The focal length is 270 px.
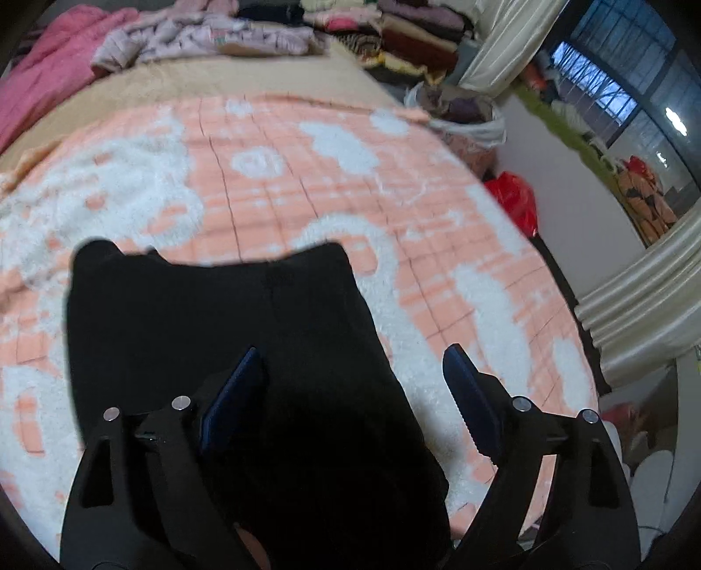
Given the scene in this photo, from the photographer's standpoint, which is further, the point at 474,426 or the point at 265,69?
the point at 265,69

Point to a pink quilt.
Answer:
(47,83)

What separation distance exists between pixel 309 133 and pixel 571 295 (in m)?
1.534

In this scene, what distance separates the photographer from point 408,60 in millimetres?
1123

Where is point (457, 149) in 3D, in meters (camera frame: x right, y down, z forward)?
(0.522, -0.635, 1.136)

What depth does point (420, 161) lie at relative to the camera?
0.392 metres

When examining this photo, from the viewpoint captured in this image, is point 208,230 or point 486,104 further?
point 486,104

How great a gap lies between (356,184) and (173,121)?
0.917ft

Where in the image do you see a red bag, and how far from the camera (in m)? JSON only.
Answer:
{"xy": [512, 197], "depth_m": 1.133}

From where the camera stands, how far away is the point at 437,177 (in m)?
0.383

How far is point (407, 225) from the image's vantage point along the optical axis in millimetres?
293

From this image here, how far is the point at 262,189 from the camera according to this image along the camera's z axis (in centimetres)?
25.3

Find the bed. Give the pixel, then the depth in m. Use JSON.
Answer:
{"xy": [438, 245], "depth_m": 0.292}

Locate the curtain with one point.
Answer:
(500,48)

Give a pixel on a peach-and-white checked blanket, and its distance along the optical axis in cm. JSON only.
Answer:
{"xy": [272, 175], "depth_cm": 26.9}

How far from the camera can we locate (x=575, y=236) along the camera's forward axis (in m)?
1.073

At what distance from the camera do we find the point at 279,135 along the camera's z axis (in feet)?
1.042

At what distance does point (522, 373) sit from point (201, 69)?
2.574 ft

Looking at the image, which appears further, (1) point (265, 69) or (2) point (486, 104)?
(2) point (486, 104)

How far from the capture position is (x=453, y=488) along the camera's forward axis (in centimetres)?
15.3

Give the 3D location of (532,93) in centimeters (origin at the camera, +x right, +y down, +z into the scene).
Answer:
(106.4, -108.6, 102.0)

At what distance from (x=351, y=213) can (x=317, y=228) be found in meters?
0.045

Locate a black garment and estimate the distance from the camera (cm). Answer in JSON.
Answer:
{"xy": [218, 329], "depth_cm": 14.1}
